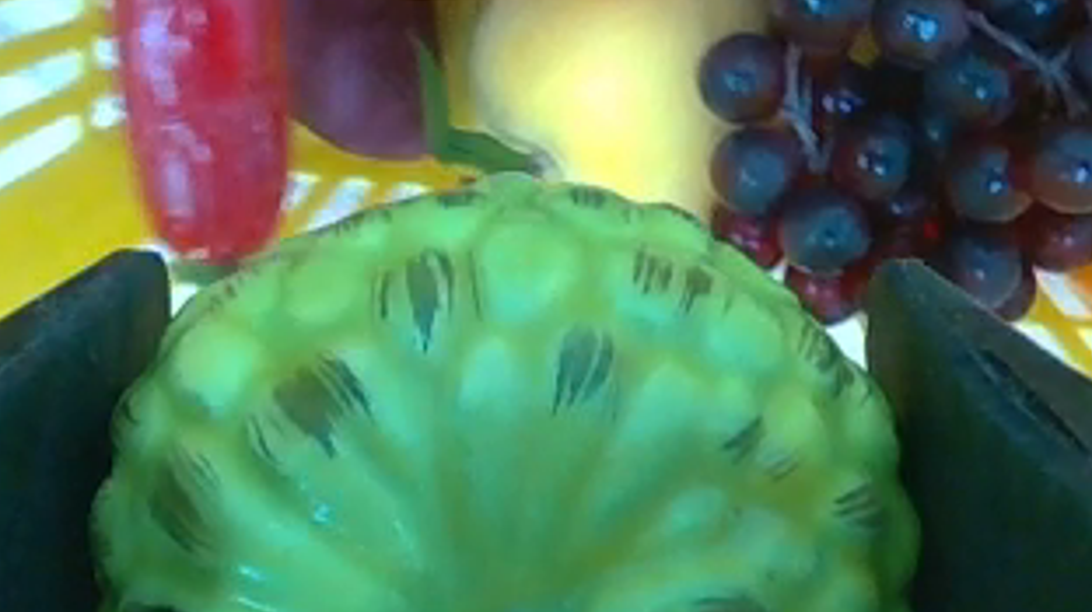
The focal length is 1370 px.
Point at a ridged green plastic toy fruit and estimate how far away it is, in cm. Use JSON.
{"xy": [505, 526], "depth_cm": 9.7}
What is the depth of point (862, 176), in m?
0.28
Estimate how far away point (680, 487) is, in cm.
10.0
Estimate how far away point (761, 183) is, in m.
0.27
